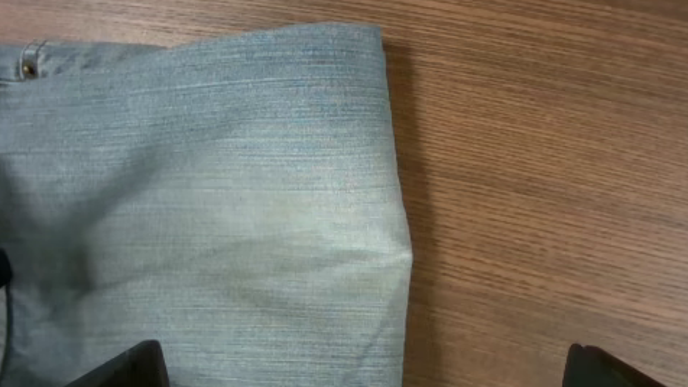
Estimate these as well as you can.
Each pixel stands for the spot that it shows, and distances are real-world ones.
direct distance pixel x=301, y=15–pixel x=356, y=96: 6.5 cm
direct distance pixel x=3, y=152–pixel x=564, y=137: 29.4 cm
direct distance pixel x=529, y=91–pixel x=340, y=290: 13.9 cm
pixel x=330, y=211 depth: 22.6 cm
